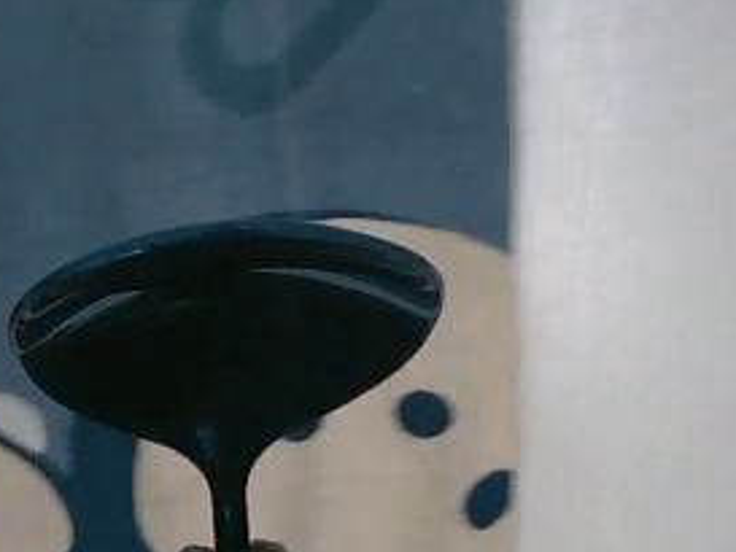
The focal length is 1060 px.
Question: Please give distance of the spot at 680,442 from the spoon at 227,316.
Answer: 7.6 inches

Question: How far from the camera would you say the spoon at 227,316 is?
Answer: 4.9 inches

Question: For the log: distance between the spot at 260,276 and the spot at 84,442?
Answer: 6.4 inches

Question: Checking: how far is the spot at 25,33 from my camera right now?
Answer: 8.9 inches

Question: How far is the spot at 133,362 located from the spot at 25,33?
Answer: 5.0 inches

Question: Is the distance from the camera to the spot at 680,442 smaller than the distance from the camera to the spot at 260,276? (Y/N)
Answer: N

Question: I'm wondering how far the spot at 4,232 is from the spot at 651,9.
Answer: 6.0 inches

